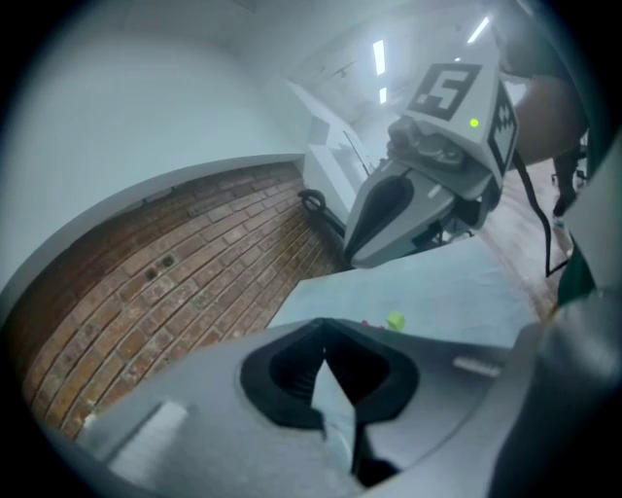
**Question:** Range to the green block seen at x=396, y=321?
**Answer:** Maybe 11.1in.

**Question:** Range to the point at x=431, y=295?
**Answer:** Maybe 12.0in.

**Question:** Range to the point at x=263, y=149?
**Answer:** Maybe 26.7in.

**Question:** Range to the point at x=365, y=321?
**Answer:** Maybe 14.2in.

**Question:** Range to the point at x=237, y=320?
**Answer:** Maybe 19.4in.

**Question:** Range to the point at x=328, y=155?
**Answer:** Maybe 48.1in.

